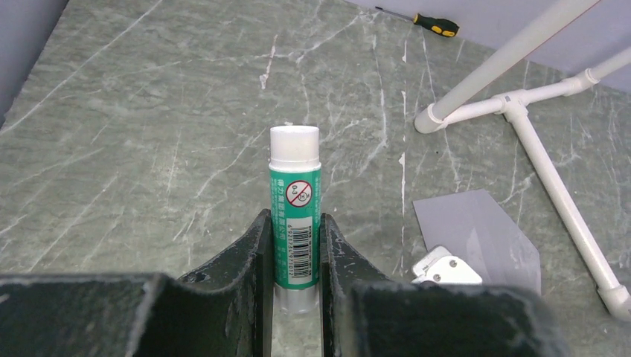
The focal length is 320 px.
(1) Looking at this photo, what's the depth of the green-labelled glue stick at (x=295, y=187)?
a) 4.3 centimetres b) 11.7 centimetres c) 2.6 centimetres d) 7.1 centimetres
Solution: b
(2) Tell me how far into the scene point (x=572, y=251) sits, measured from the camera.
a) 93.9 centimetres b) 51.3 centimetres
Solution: b
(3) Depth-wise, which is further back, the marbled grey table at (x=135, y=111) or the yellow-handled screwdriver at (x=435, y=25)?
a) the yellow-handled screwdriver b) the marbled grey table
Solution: a
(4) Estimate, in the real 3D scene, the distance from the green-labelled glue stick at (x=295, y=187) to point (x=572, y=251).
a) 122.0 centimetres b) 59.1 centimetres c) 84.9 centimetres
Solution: b
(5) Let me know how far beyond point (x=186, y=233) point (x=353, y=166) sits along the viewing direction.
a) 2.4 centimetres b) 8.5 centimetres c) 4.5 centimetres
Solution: b
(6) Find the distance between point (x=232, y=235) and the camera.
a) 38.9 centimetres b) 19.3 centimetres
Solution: a
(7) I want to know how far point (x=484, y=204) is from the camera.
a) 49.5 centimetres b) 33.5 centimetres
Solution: a
